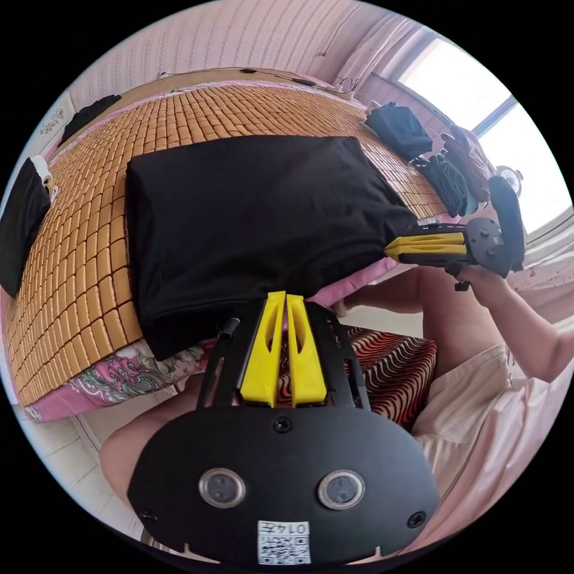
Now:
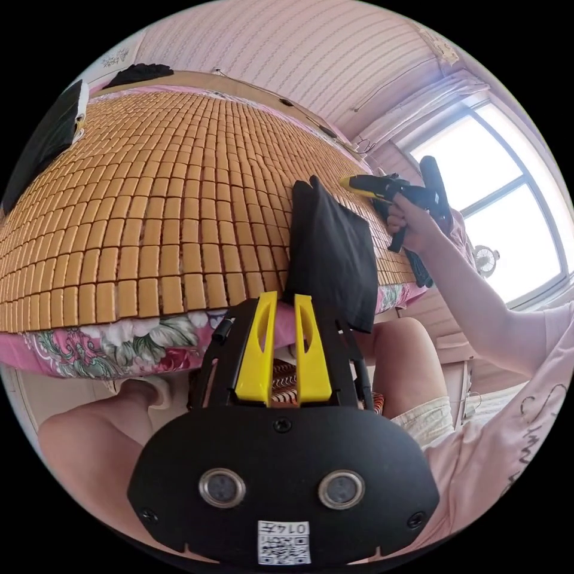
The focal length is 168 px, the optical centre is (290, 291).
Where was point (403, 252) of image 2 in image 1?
[427, 182]
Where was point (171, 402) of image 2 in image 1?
hidden
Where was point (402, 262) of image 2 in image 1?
[428, 193]
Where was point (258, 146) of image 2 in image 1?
[235, 117]
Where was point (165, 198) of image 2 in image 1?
hidden
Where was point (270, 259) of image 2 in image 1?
hidden
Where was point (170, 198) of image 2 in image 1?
hidden
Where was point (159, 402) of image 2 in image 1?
hidden
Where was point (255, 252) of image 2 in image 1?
hidden
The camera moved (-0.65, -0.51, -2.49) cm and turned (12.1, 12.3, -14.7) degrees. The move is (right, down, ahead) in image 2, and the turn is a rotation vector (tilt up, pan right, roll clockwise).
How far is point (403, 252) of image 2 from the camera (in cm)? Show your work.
In image 1: (427, 182)
Lens distortion: too large to triangulate
Depth by eye ~ 72.1 cm
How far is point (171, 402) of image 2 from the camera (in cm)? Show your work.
In image 1: hidden, so can't triangulate
Depth by eye ~ 41.4 cm
